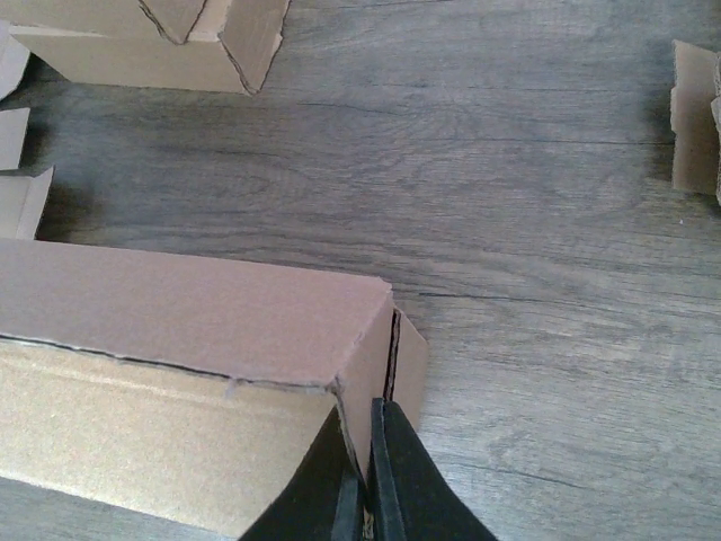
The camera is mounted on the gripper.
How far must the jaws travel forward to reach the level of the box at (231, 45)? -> I'd say 27.2 centimetres.
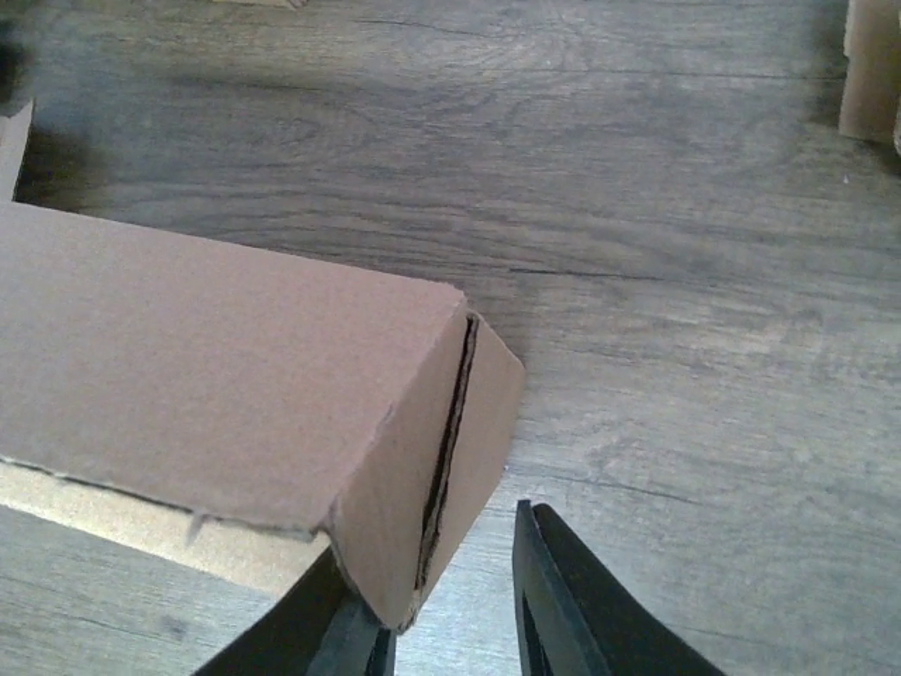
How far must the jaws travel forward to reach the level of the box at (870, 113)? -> I'd say 19.7 centimetres.
